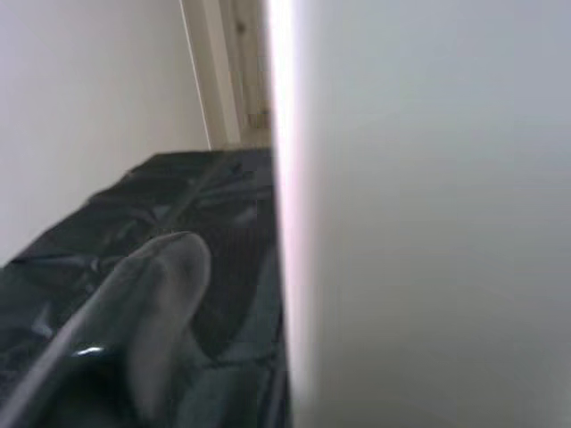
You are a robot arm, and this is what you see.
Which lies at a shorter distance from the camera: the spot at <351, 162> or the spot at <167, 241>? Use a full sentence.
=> The spot at <351, 162> and the spot at <167, 241> differ in depth, and the closer of them is the spot at <351, 162>.
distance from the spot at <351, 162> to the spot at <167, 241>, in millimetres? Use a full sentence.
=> A string stretched from the spot at <351, 162> to the spot at <167, 241> would measure 48 mm.
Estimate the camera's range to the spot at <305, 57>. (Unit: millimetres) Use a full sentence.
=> The spot at <305, 57> lies at roughly 60 mm from the camera.
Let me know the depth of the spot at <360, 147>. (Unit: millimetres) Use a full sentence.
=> The picture puts the spot at <360, 147> at a depth of 61 mm.
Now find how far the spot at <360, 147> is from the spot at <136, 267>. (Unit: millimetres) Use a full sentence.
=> Measured in 3D, the distance from the spot at <136, 267> to the spot at <360, 147> is 48 mm.
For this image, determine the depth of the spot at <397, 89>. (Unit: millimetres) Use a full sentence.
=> The picture puts the spot at <397, 89> at a depth of 56 mm.
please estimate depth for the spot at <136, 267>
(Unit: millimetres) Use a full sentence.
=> The depth of the spot at <136, 267> is 71 mm.
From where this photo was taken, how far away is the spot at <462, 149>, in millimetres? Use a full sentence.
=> Along the camera's viewing axis, the spot at <462, 149> is 57 mm out.
